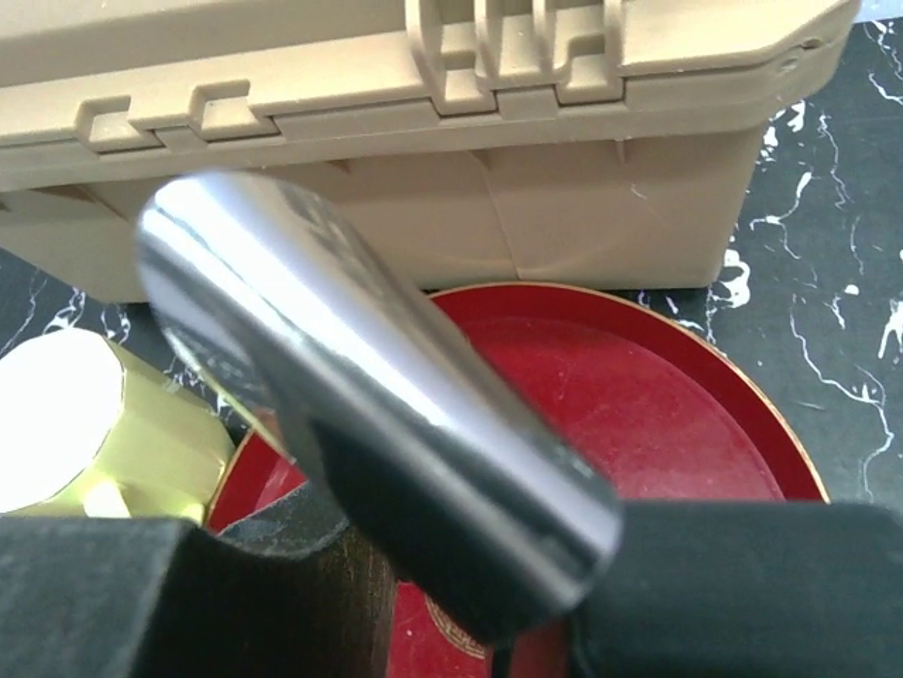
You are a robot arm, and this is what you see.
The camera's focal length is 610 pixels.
Question: Suppose the pale-yellow mug moved straight down the image without any sideways drift. Would it end up in the left half of the frame?
Answer: Yes.

Question: If someone accidentally deleted half the image and the pale-yellow mug vanished, which half went, left or right?
Answer: Left.

